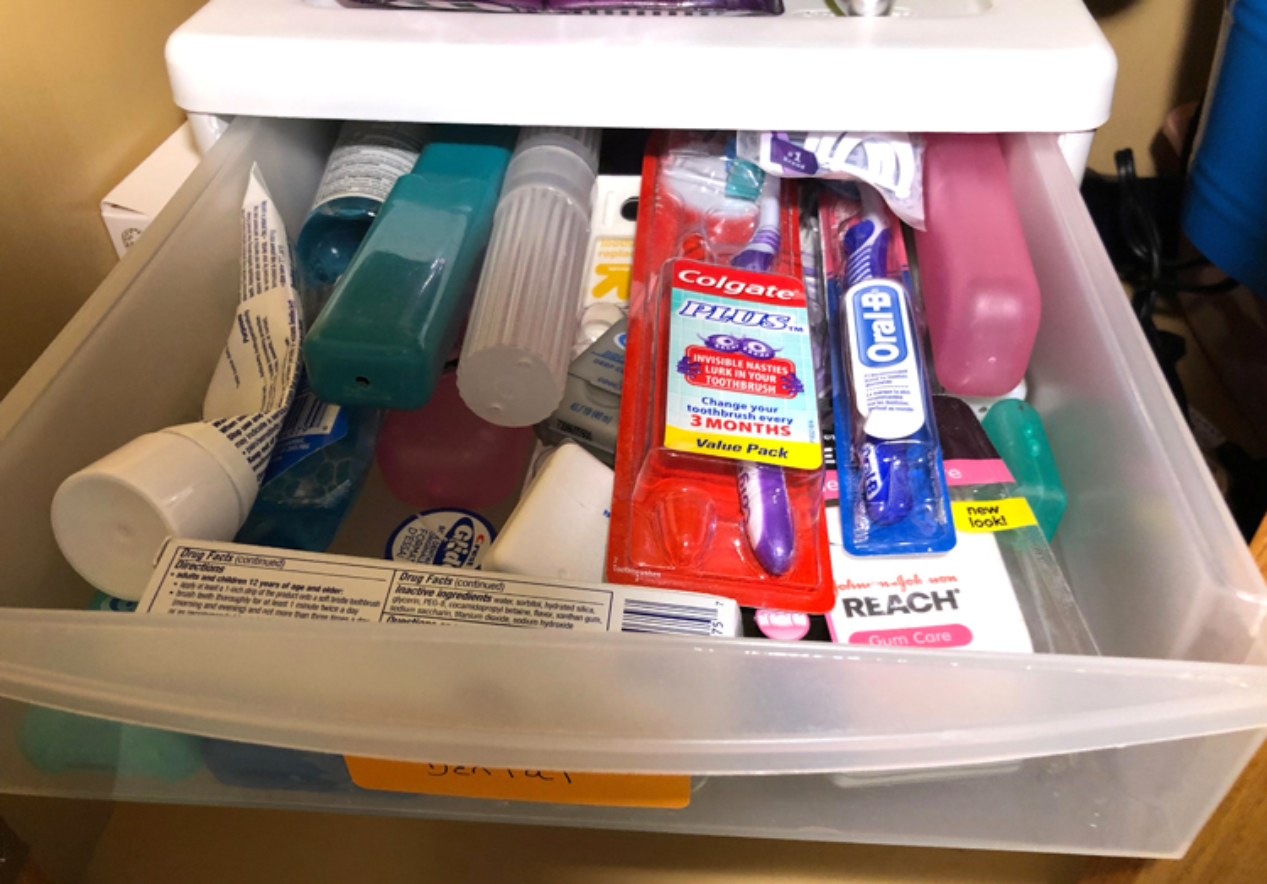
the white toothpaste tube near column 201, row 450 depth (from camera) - 43.6cm
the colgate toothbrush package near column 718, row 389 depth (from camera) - 46.5cm
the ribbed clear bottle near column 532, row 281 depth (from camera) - 51.0cm
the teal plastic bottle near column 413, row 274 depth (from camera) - 49.2cm
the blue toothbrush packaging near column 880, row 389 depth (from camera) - 48.0cm
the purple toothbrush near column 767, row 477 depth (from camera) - 46.4cm
